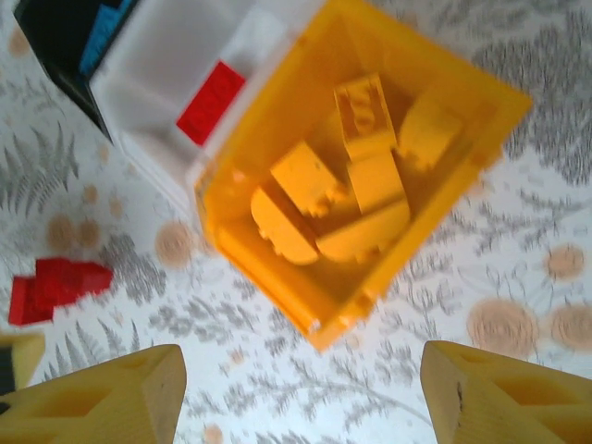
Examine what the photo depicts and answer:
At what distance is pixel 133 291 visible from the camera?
1.090ft

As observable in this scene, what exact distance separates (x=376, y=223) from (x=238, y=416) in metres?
0.194

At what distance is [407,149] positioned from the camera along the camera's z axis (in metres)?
0.235

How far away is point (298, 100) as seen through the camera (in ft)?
0.735

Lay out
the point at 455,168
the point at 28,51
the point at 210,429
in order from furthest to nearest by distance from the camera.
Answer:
1. the point at 28,51
2. the point at 210,429
3. the point at 455,168

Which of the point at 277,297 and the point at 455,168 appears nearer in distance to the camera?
the point at 455,168

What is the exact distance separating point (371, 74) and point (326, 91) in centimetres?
3.6

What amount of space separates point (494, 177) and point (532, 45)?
88mm

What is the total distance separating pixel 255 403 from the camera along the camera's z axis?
0.928 feet

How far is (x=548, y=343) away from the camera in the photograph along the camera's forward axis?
218mm

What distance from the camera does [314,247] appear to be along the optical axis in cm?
24.1

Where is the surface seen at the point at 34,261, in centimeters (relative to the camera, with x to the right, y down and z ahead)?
(-28.3, 4.2, 38.3)

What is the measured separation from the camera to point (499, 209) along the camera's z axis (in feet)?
0.759

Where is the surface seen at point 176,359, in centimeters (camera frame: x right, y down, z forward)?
(-3.0, 3.4, 8.8)

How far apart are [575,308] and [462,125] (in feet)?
0.423

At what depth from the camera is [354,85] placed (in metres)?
0.241

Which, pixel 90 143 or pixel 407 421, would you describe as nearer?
pixel 407 421

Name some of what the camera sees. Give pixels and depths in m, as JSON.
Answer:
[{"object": "orange bin", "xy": [269, 268], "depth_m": 0.240}, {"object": "white bin", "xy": [158, 69], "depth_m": 0.278}]
